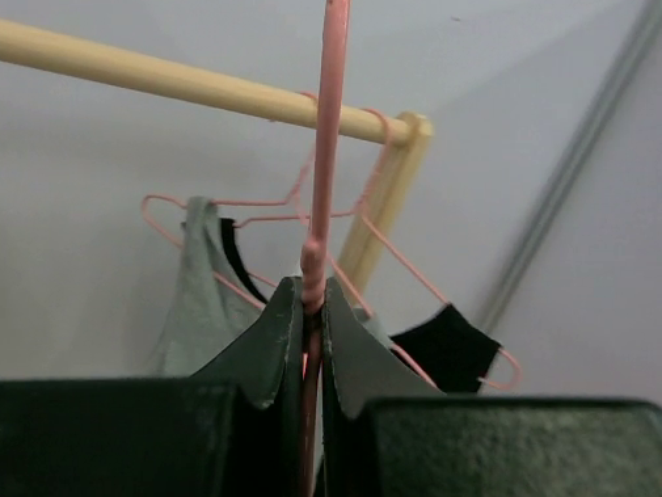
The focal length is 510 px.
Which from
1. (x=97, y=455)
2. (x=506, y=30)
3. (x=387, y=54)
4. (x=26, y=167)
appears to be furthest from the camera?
(x=506, y=30)

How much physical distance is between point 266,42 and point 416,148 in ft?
0.913

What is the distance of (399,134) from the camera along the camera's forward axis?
1.661 feet

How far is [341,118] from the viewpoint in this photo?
0.470 m

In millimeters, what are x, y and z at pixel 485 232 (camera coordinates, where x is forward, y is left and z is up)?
(1017, -302, 32)

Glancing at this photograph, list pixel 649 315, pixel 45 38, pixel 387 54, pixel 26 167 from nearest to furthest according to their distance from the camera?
pixel 45 38
pixel 26 167
pixel 387 54
pixel 649 315

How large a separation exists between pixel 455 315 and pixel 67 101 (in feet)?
1.667

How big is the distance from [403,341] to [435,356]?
34 mm

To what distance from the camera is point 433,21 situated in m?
0.738

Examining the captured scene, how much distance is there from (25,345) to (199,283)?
0.378 metres

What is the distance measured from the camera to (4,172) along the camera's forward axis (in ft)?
1.983

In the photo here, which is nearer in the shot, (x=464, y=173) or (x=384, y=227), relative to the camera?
(x=384, y=227)

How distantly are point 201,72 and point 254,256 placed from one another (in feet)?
1.470

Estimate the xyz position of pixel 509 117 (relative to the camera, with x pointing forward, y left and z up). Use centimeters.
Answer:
(89.1, -30.9, 22.8)

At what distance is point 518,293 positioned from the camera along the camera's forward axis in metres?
1.099

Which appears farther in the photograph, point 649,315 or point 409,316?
point 409,316

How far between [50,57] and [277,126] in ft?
1.320

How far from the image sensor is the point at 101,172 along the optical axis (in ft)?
2.142

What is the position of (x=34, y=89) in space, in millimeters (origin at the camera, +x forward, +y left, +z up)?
(572, 347, 186)

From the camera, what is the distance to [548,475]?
0.102ft

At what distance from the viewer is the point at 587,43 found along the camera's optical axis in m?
0.879

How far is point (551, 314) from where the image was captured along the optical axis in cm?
103.1
